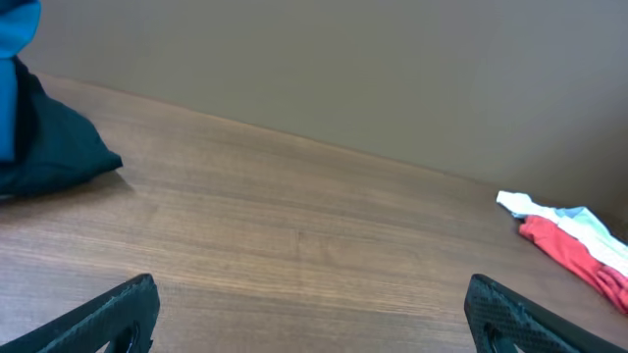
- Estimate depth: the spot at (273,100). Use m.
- Its depth is about 0.592 m.
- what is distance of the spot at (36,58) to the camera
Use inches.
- Looks like 20.5 in.
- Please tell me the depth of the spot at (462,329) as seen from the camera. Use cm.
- Roughly 34.0 cm from the viewpoint.
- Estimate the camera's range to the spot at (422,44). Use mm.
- Depth: 556 mm.
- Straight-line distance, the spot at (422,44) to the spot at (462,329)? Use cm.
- 45.4 cm or so.
